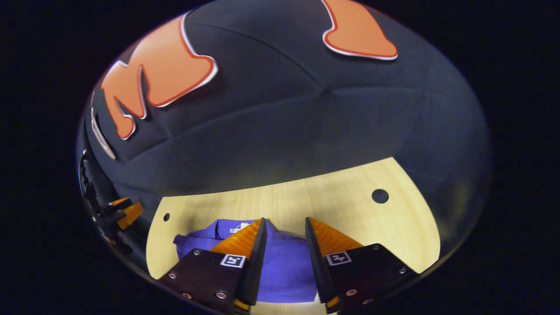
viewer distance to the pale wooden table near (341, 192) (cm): 37
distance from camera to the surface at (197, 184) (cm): 43
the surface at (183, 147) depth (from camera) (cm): 27
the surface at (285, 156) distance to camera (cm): 34
